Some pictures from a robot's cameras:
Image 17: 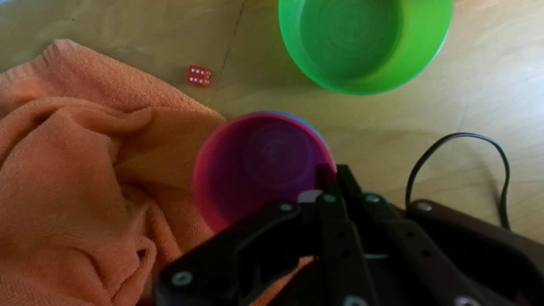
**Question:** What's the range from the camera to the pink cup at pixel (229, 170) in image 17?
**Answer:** Approx. 20.3 centimetres.

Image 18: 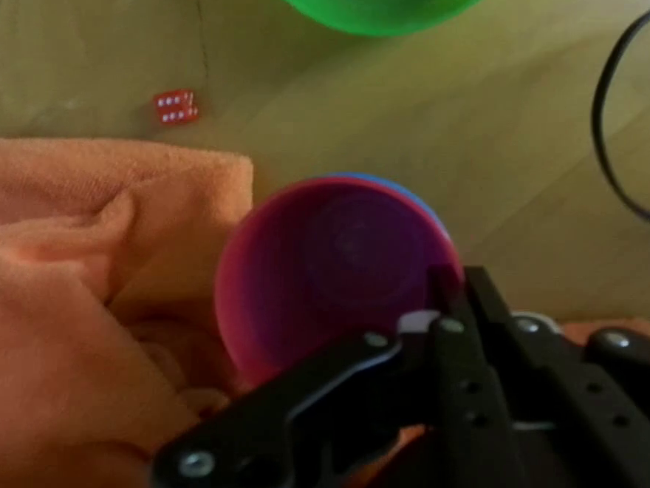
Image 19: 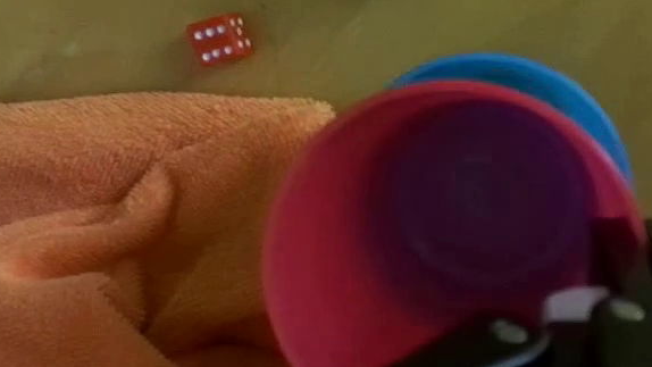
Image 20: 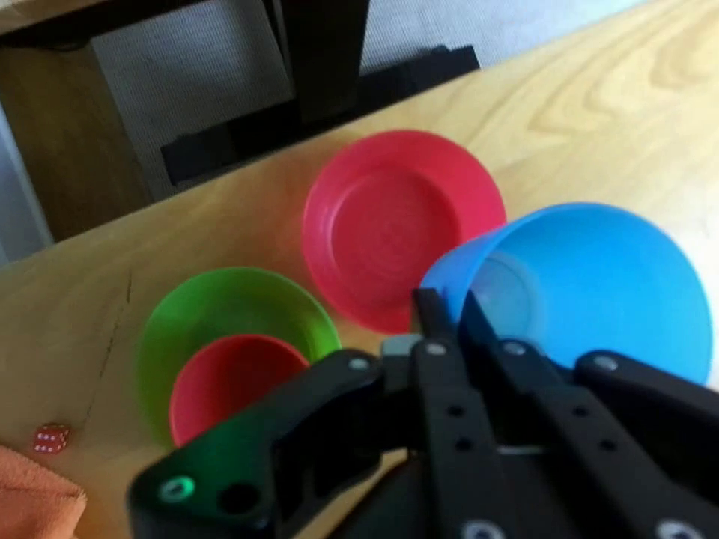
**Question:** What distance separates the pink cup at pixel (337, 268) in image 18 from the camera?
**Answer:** Approx. 21.4 centimetres.

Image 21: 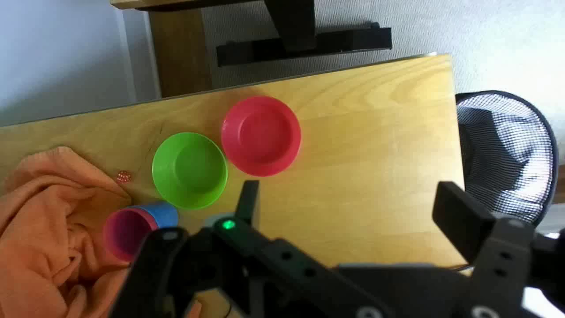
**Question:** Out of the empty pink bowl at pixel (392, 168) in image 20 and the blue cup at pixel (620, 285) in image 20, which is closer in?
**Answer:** The blue cup.

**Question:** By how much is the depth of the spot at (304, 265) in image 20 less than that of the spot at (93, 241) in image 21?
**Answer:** 18.6 centimetres.

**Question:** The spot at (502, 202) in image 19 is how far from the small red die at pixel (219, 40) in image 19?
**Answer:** Approx. 12.7 centimetres.

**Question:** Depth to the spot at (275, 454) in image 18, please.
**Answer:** Approx. 8.8 centimetres.

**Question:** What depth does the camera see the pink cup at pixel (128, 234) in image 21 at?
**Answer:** Approx. 49.8 centimetres.

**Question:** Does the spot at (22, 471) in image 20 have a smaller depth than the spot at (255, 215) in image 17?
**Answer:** No.

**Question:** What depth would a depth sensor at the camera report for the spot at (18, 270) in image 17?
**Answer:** Approx. 17.6 centimetres.

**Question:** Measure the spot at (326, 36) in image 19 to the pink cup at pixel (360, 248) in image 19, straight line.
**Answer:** Approx. 11.8 centimetres.

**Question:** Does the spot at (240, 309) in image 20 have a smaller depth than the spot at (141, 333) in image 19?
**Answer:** No.

